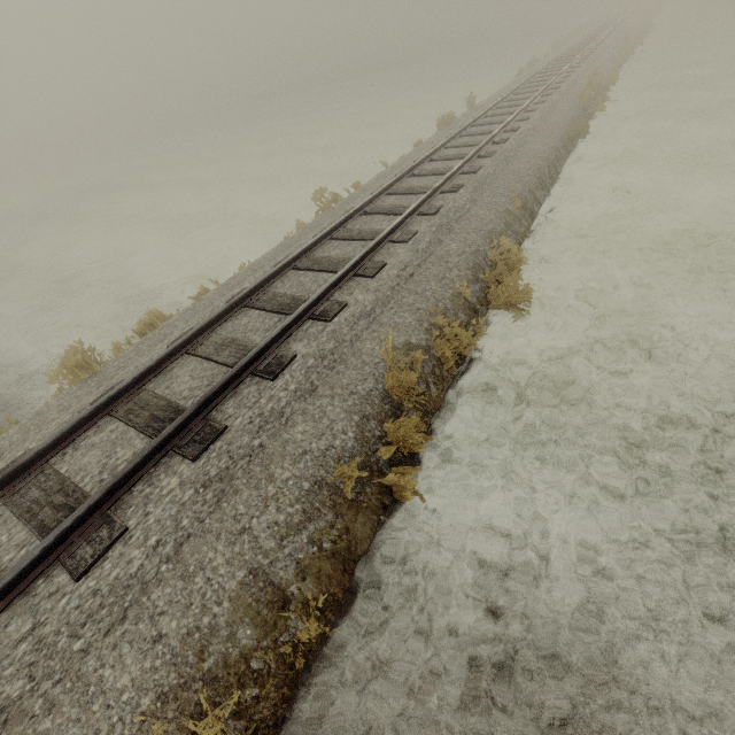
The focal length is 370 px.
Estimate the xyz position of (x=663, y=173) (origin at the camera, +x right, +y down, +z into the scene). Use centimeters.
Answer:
(859, -562, 1067)

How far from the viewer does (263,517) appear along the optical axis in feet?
12.2

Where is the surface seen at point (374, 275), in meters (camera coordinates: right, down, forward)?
(0.14, -1.69, 6.70)

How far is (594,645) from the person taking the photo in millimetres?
3051

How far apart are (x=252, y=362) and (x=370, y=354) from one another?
170cm

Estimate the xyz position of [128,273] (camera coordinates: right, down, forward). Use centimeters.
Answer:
(-804, -314, 1234)

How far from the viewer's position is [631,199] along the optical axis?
32.3 feet

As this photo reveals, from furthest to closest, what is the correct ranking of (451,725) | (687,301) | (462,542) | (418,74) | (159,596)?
(418,74) → (687,301) → (462,542) → (159,596) → (451,725)

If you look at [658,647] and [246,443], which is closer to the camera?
[658,647]

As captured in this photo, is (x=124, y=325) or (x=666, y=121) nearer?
(x=124, y=325)

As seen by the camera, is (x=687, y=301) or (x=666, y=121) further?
(x=666, y=121)

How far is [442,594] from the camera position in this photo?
3.52m

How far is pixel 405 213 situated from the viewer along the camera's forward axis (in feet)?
26.7

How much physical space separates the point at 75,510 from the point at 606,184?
14.2 m

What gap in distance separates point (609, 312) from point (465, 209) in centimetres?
396

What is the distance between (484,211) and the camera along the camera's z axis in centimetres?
832

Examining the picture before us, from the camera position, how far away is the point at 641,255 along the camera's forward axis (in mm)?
7625

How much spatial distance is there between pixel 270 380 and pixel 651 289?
271 inches

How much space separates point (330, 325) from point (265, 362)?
1168mm

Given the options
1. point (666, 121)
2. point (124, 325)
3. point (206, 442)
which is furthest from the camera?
point (666, 121)

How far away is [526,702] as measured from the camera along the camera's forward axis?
2859 millimetres
